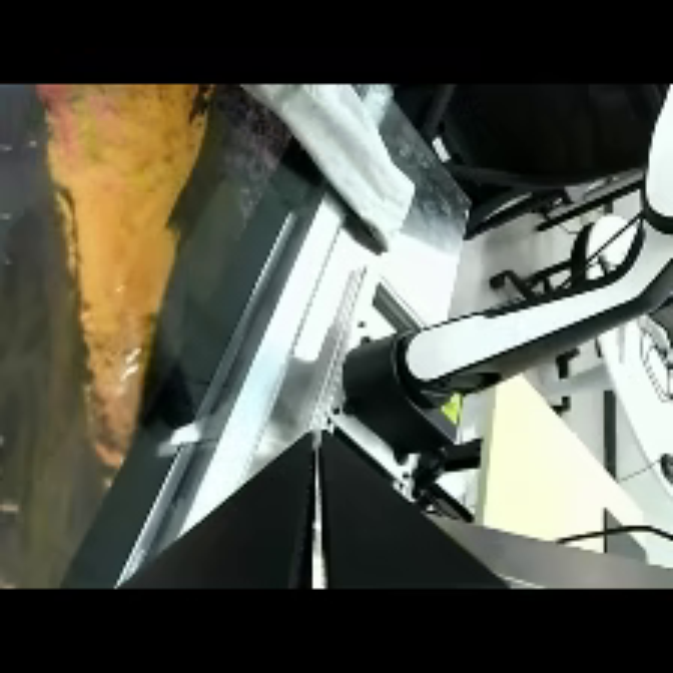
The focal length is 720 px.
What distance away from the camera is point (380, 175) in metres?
0.973

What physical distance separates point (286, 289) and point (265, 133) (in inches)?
7.95

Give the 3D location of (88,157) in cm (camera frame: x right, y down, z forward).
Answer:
(-20.4, -17.3, 65.4)

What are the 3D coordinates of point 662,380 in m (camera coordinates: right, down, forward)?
(0.830, 0.076, 1.718)

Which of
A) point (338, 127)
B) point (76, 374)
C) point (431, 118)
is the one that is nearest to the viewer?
point (76, 374)

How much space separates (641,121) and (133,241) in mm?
1112

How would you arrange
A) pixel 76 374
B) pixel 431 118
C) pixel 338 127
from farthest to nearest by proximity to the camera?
1. pixel 431 118
2. pixel 338 127
3. pixel 76 374

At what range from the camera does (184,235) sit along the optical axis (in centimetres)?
72.2

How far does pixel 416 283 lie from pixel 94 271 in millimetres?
502

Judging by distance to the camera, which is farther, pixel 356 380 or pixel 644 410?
pixel 644 410

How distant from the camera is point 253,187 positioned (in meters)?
0.819

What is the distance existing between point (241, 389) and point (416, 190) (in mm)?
523

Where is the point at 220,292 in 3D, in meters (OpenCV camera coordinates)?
(-0.095, -0.057, 0.739)

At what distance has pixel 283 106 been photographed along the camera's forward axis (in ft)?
2.799

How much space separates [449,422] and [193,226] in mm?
346

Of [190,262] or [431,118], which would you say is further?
[431,118]

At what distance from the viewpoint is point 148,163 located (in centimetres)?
70.8

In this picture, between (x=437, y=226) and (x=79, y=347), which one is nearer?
(x=79, y=347)

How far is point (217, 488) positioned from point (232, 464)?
0.097 feet

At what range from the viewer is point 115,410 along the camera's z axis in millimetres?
610

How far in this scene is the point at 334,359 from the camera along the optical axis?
80.7 centimetres

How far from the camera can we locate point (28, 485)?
536 mm

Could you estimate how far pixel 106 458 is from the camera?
590mm
